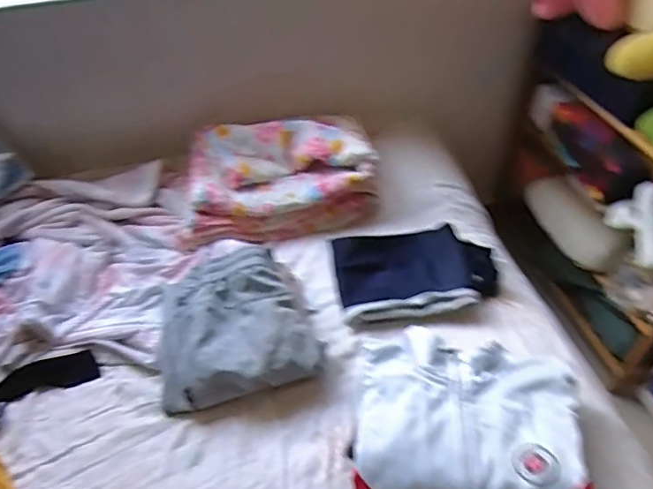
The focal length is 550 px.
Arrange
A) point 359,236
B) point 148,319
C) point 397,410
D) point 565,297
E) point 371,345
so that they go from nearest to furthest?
point 397,410, point 371,345, point 148,319, point 359,236, point 565,297

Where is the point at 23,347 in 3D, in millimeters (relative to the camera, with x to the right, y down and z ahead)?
(-581, 197, 1025)

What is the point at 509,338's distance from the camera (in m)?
1.04

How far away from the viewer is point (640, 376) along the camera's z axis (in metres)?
1.40

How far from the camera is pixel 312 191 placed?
4.060 feet

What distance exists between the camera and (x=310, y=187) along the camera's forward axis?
123.7cm

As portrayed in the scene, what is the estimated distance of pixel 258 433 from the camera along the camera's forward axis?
908 mm

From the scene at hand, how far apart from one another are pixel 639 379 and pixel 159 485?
118.2cm

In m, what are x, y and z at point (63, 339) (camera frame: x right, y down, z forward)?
(-0.509, 0.184, 1.037)

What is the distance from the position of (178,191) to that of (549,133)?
0.97m

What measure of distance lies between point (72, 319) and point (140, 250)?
0.21 m

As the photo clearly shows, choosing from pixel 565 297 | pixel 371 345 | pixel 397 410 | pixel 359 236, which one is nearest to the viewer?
pixel 397 410

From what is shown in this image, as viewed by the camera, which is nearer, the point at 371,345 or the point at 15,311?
the point at 371,345

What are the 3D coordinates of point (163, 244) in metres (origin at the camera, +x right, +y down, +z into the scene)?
(-0.374, 0.001, 1.241)

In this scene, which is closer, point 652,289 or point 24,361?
point 24,361

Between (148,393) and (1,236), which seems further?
(1,236)

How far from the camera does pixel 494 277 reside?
1115mm

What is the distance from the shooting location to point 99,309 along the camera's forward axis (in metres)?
1.11

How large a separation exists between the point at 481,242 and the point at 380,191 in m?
0.25

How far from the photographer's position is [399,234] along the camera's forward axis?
119.1cm

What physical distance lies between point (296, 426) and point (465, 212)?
2.205ft

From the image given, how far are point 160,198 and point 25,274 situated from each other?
339 millimetres

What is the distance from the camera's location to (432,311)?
41.20 inches
